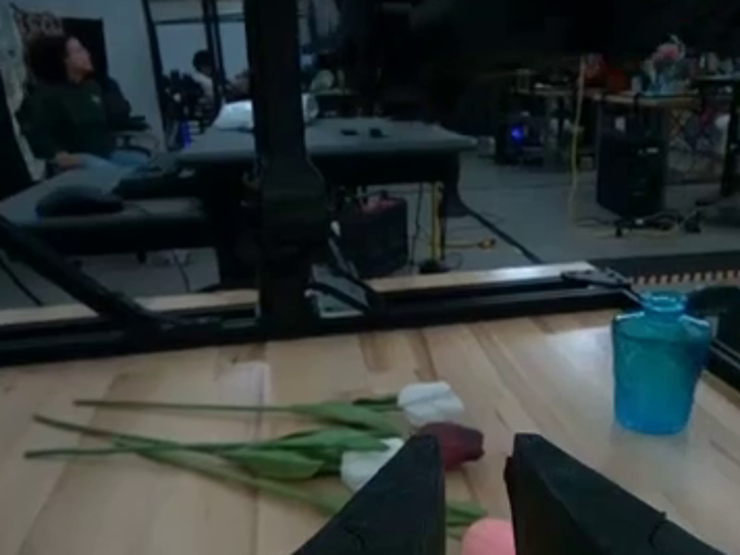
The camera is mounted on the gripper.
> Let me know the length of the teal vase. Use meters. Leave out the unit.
0.102
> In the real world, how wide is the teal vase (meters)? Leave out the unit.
0.065
